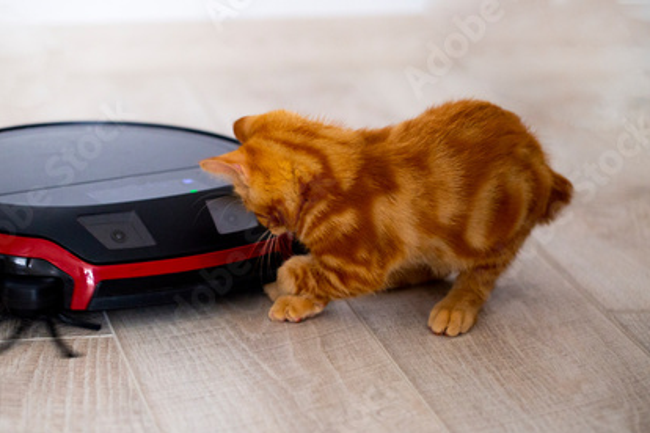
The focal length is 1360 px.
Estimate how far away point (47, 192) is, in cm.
117.1
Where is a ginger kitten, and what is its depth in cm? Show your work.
Location: (393, 204)
Opposite edges: (201, 167), (569, 201)
Apparent span = √((569 - 201)² + (201 - 167)²) = 370 px
Physical span ≈ 30.4 cm
Distance = focal length · physical span / apparent span = 1360 · 30.4 / 370 = 111.7 cm
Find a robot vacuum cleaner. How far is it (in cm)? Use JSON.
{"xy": [77, 220], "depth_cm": 112.8}
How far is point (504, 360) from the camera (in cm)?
113.0
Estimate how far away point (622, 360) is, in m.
1.133
